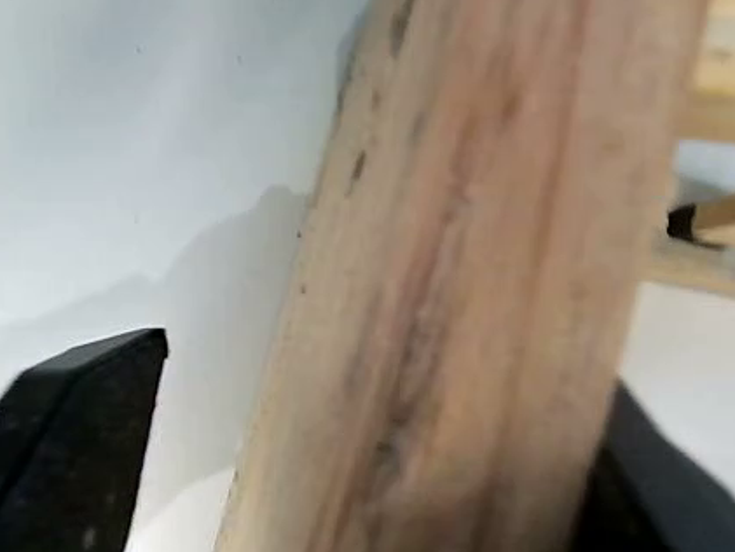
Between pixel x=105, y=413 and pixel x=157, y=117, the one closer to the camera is pixel x=105, y=413.
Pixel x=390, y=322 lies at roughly 6 cm from the camera.
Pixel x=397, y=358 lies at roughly 6 cm from the camera.
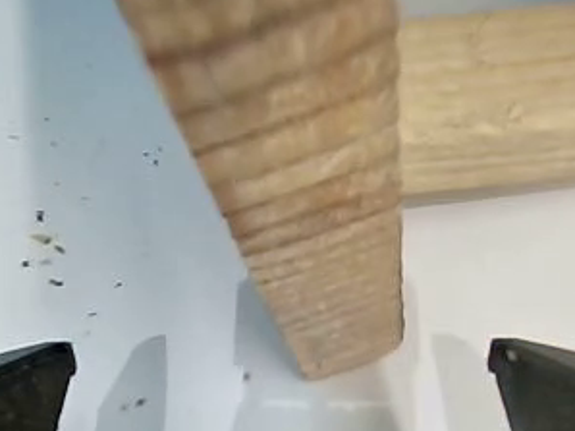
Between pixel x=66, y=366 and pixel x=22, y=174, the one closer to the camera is pixel x=66, y=366.
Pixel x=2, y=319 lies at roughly 15 cm from the camera.
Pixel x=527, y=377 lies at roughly 8 cm from the camera.
